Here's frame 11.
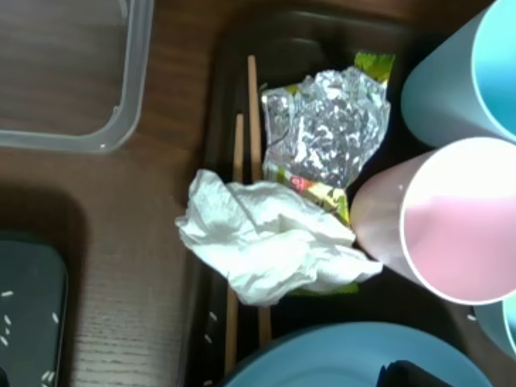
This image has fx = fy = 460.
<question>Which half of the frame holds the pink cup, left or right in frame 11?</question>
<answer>Right</answer>
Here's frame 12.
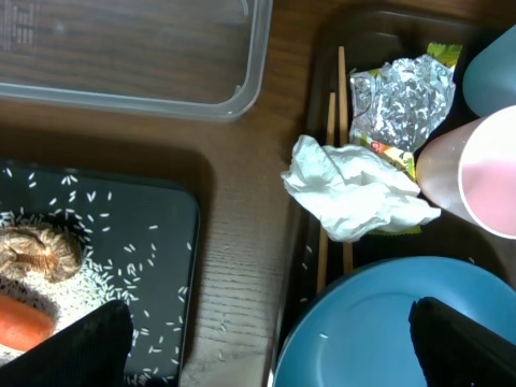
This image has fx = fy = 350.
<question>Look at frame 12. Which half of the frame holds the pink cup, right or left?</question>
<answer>Right</answer>
